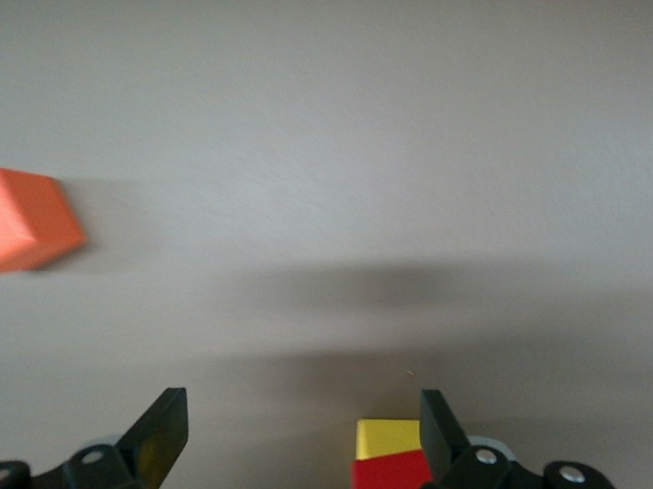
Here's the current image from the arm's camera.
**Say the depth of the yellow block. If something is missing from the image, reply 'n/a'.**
0.262 m

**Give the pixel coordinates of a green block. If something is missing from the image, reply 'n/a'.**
n/a

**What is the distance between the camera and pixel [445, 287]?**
0.270 m

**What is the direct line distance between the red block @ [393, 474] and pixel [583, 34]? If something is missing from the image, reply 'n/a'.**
0.297 m

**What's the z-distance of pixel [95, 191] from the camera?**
0.267 m

